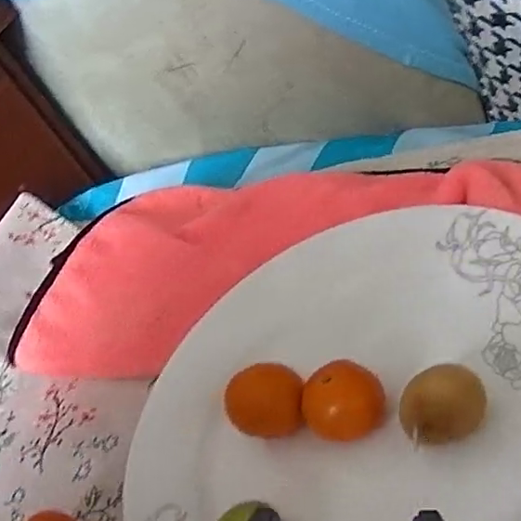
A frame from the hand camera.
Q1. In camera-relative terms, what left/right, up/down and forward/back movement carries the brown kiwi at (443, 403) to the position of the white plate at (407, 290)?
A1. 0.006 meters to the left, 0.044 meters up, 0.062 meters forward

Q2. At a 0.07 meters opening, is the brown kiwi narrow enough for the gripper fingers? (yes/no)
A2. Yes

